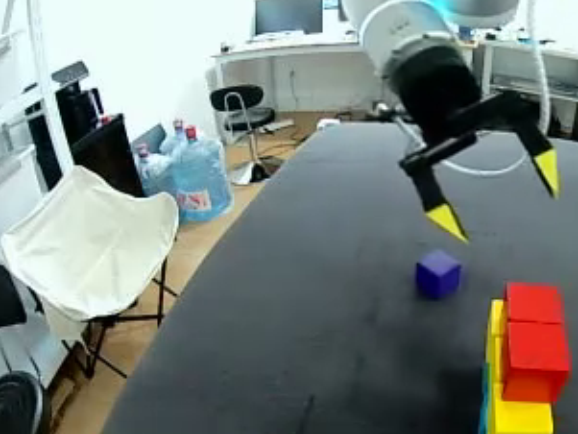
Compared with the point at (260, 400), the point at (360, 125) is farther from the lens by 50 centimetres.
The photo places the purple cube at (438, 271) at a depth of 35 centimetres.
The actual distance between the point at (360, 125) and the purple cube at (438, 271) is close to 52 centimetres.
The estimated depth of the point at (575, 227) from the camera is 42 centimetres.
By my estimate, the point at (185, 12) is 255 centimetres from the camera.
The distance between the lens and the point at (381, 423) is 26 centimetres.
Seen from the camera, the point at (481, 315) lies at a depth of 33 centimetres.
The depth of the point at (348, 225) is 49 centimetres.
